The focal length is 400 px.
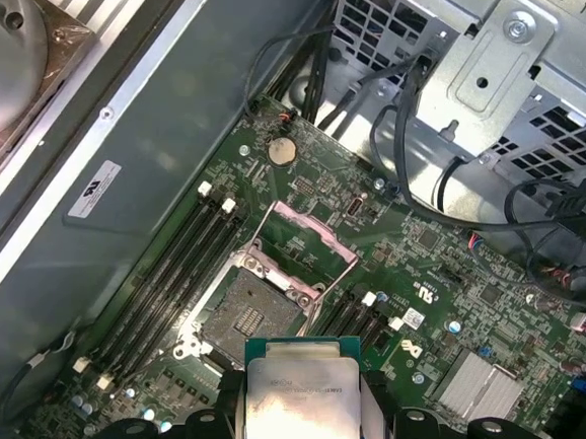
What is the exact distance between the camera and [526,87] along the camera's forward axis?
21.8 cm

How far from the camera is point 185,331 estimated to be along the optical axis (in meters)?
0.281

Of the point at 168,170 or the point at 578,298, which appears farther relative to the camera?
the point at 578,298

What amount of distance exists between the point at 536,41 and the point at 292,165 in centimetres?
16.1

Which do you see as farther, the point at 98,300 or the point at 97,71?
the point at 98,300

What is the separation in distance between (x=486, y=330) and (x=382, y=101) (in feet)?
0.605

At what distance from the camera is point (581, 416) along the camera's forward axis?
0.281 meters

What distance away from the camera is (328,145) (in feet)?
0.974

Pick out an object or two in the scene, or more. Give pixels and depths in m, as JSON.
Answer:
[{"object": "cpu cover", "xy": [306, 238], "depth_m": 0.290}]

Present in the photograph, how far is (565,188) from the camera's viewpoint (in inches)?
11.07

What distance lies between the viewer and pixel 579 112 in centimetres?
22.1

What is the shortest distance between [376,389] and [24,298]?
0.539ft

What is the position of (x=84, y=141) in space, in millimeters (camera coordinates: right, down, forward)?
(-75, -28, 143)

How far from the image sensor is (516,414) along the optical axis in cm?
28.2

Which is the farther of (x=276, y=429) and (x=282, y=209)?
(x=282, y=209)

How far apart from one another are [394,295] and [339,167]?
100 mm

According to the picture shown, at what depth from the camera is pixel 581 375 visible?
0.930 feet

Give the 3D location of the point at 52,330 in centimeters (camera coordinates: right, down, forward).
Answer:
(-14.8, 6.8, 23.9)
